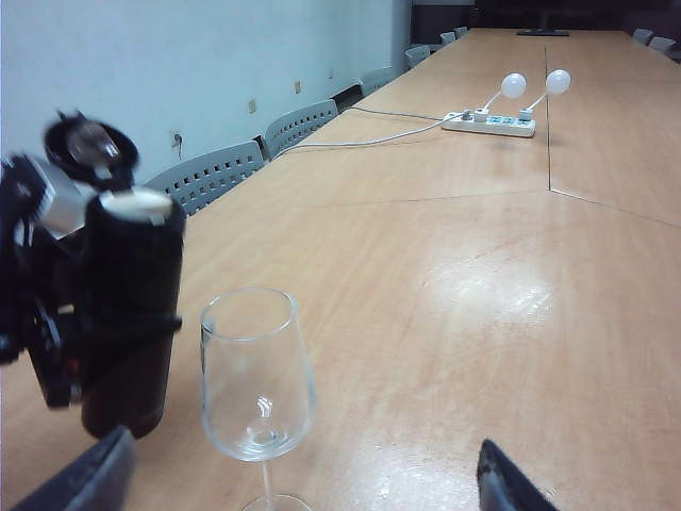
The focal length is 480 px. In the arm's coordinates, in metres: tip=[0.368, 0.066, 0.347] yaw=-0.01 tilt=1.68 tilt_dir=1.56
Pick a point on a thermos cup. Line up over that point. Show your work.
Thermos cup: pixel (128, 309)
Where the gripper would land: below the image
Error right in the image ≈ -0.151 m
Error up in the image ≈ 0.210 m
Image right, in the arm's axes = (cos(yaw), sin(yaw)) = (cos(-0.01), sin(-0.01)) = (1.000, -0.010)
Image up, in the arm's axes = (-sin(yaw), cos(yaw)) = (0.010, 1.000)
Move = error right × image right + error up × image up = -0.151 × (1.000, -0.010) + 0.210 × (0.010, 1.000) = (-0.149, 0.212) m
Goal = tip + move = (0.368, 0.066) + (-0.149, 0.212) = (0.219, 0.278) m
Length of the move = √((-0.149)² + 0.212²) = 0.259 m
Lined up already (within 0.02 m)? 0.259 ≥ 0.02, so no
